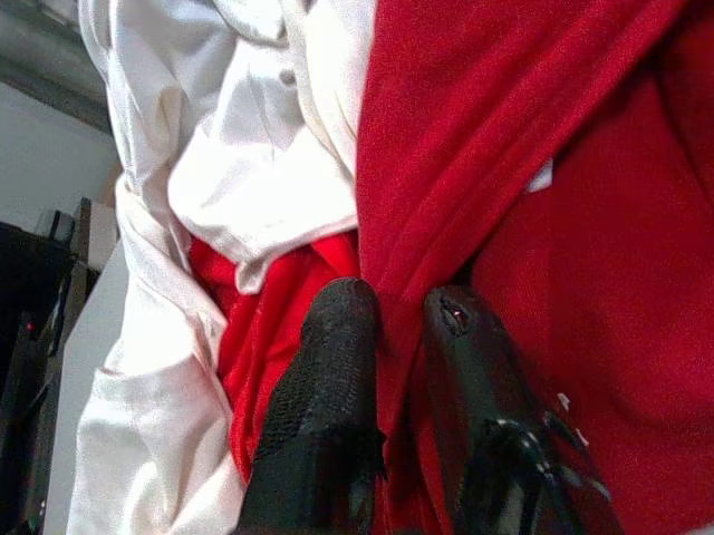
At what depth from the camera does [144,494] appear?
0.17m

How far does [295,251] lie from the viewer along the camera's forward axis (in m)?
0.15

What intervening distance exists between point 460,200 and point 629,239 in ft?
0.11

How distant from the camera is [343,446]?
60 millimetres

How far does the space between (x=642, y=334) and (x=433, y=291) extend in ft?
0.13

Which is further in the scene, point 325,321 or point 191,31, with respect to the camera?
point 191,31

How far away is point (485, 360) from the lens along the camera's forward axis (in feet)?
0.23

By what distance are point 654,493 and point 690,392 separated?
2.1cm

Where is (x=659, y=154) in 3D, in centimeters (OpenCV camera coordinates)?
(5.9, -2.3, 8.9)

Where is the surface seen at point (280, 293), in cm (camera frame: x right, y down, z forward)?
(-2.7, 0.8, 15.0)

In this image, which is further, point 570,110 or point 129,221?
point 129,221

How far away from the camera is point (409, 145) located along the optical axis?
3.93 inches

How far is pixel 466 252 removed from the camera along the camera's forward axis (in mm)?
100

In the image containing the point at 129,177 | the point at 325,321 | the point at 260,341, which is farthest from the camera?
the point at 129,177

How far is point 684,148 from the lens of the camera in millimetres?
88

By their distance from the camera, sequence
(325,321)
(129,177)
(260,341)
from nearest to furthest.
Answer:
(325,321), (260,341), (129,177)

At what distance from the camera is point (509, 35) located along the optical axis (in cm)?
8.7

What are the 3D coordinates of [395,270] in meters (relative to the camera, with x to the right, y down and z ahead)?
(0.008, 0.000, 0.101)

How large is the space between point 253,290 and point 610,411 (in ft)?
0.39

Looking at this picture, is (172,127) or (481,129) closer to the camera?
(481,129)

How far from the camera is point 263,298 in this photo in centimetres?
15.2

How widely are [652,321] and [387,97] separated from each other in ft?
0.23

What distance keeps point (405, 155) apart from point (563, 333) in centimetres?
5.1
